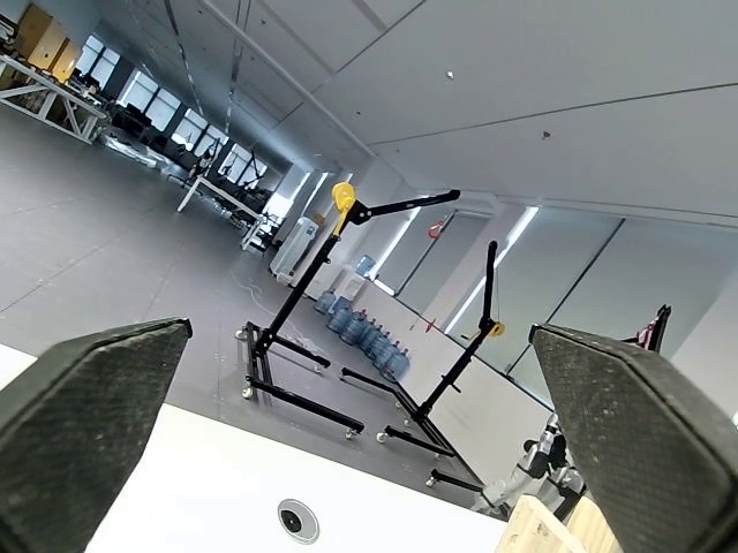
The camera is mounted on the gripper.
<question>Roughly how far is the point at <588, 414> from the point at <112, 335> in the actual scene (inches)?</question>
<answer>3.8 inches</answer>
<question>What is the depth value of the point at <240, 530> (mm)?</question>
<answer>355 millimetres</answer>
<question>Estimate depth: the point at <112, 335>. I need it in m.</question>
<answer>0.069 metres</answer>
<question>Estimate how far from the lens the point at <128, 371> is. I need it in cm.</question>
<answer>7.2 centimetres</answer>
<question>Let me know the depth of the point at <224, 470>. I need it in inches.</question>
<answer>16.2 inches</answer>
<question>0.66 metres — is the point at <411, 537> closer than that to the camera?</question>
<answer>yes</answer>
